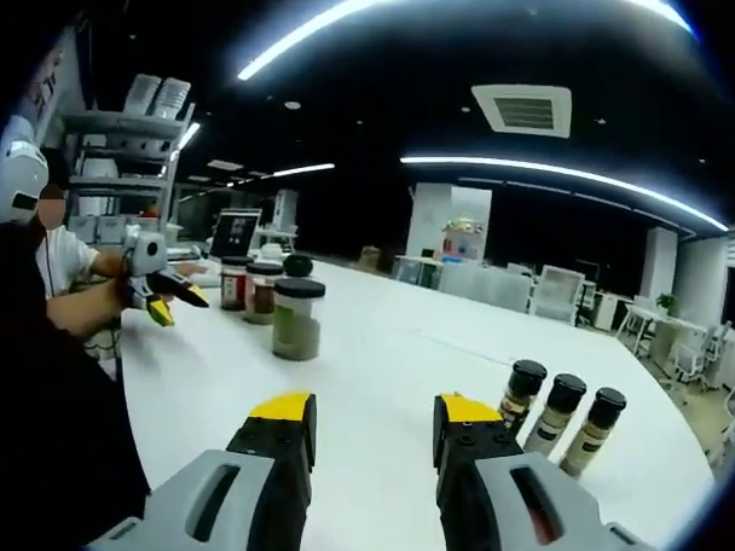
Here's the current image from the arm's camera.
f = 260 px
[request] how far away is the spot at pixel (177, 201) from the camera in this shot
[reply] 15.3 ft
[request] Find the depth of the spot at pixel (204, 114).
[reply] 8.8 ft
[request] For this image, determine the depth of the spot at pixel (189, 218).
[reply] 16.0 ft
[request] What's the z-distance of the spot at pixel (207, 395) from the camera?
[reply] 0.8 ft
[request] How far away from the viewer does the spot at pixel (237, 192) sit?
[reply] 17.8 ft
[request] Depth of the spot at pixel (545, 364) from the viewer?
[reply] 1.5 ft
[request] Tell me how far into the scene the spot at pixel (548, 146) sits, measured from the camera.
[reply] 7.6 ft
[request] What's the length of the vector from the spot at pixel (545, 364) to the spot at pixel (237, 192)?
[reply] 21.3 ft
